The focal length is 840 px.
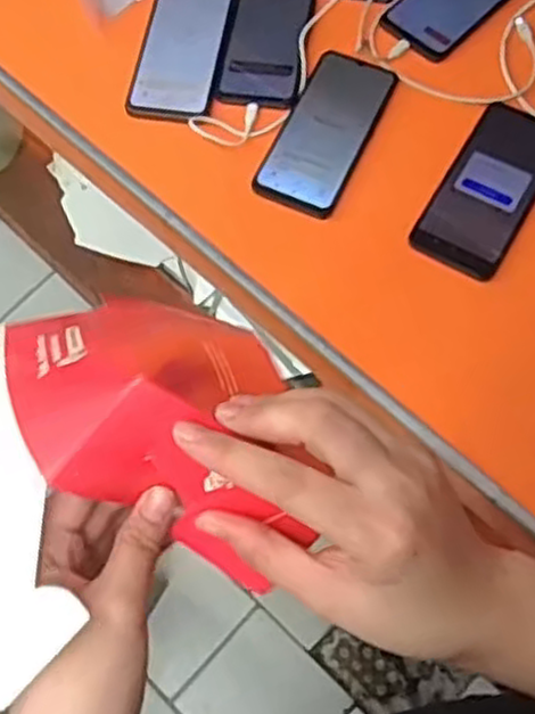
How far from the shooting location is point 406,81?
75.5cm

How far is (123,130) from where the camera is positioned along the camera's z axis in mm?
735

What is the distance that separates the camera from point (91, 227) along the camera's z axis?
4.360ft

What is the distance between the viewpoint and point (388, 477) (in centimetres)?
31.9

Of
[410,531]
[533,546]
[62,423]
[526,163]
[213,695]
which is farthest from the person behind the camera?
[213,695]

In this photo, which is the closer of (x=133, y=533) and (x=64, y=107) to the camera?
(x=133, y=533)

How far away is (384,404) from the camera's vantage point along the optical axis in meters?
0.659

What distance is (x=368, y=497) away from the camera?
313mm

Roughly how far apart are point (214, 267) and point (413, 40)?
0.289 m

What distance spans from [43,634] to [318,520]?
0.361 feet

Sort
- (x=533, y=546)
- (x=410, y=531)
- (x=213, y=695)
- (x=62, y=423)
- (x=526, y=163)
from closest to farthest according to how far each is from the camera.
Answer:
1. (x=410, y=531)
2. (x=62, y=423)
3. (x=533, y=546)
4. (x=526, y=163)
5. (x=213, y=695)

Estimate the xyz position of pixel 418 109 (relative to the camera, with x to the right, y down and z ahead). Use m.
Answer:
(0.134, -0.221, 0.743)

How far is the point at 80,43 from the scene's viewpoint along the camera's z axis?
30.50 inches

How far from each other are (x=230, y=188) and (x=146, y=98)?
0.121 m

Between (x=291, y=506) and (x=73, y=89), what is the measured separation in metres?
0.566

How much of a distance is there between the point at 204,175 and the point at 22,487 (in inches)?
17.33

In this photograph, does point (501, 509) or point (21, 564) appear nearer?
point (21, 564)

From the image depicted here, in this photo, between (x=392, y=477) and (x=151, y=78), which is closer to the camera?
(x=392, y=477)

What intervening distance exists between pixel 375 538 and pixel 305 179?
0.461 m

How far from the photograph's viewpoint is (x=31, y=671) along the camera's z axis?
0.312 m

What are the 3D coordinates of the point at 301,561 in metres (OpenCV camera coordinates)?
(0.013, 0.082, 0.343)

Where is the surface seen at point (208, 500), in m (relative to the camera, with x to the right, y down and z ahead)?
(-0.025, 0.059, 0.351)

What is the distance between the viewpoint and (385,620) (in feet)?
1.109
